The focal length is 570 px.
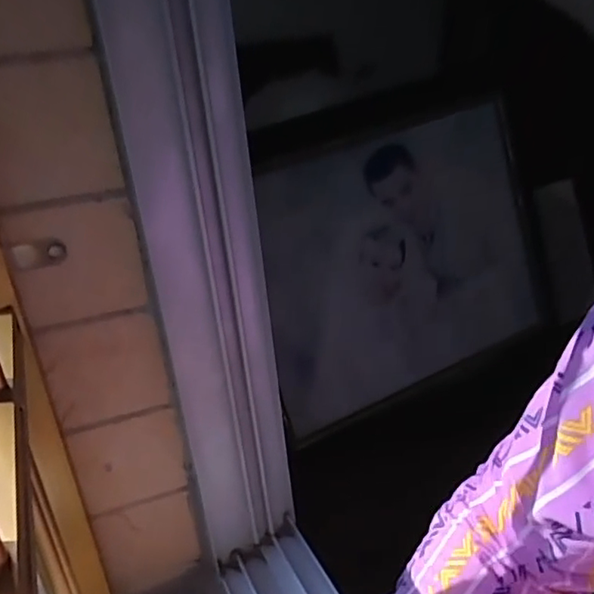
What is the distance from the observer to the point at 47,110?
37.5 cm

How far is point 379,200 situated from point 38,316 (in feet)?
1.846

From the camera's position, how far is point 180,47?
384mm

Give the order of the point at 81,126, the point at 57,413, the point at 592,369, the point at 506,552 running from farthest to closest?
the point at 57,413 → the point at 81,126 → the point at 506,552 → the point at 592,369

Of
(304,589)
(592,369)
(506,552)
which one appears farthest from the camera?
(304,589)

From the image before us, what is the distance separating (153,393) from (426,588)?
0.845 feet

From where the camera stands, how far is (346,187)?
0.832 metres

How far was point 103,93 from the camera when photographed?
381 millimetres

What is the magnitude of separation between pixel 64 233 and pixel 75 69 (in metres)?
0.113

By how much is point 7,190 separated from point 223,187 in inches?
6.03

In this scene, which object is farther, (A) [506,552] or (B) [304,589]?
(B) [304,589]

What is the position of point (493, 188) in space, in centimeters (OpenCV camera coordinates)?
(32.9, -18.1, 94.6)

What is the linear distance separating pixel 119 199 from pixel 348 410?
0.565 meters

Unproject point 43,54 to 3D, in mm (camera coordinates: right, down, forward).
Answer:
(-161, -154, 359)

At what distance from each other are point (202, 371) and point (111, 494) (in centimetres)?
22.2

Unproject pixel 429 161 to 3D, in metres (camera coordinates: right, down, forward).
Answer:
(0.208, -0.213, 0.888)

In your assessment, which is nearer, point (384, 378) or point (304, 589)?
point (304, 589)

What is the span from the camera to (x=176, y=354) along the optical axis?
68.0 centimetres

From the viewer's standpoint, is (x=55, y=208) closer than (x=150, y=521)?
Yes

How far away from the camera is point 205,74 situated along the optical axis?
39.5 cm

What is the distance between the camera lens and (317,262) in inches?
32.44

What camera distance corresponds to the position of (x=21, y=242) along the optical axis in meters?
0.401

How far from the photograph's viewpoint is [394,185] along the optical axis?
2.864 feet
